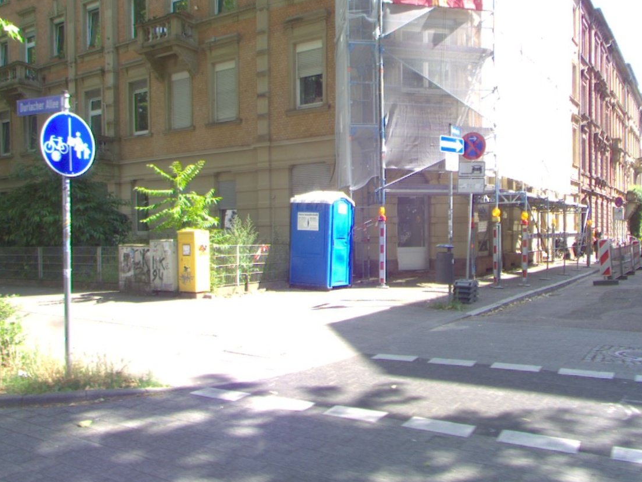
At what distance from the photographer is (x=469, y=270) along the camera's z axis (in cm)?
1725

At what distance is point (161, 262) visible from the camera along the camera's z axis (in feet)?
39.7

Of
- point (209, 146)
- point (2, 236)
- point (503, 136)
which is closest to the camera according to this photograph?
point (503, 136)

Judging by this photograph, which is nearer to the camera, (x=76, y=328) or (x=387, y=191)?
(x=76, y=328)

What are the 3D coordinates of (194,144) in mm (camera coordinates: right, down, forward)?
(-4524, -3335, 20918)

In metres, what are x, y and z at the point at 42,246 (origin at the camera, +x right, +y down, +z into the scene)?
(-7.36, 0.15, 15.58)

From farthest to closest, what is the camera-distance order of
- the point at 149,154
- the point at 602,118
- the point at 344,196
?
the point at 602,118
the point at 149,154
the point at 344,196

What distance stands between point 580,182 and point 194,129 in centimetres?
2327

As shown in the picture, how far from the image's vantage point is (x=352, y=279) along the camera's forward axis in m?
14.4

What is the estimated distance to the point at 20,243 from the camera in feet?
56.3

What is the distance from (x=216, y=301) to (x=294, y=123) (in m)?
8.38

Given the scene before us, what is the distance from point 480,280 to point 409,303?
6127mm

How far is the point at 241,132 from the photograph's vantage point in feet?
64.3

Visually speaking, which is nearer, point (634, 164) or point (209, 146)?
point (209, 146)

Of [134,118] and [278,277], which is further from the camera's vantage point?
[134,118]

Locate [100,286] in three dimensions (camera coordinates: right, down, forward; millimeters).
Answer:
(-5284, 1058, 14094)

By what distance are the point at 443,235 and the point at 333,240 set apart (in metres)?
5.23

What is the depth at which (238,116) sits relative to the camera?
64.6 ft

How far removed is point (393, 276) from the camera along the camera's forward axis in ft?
55.3

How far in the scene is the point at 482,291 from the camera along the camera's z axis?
14052 millimetres

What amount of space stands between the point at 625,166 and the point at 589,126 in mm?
20240

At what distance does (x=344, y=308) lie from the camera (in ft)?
35.4

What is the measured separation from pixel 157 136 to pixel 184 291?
1154 centimetres
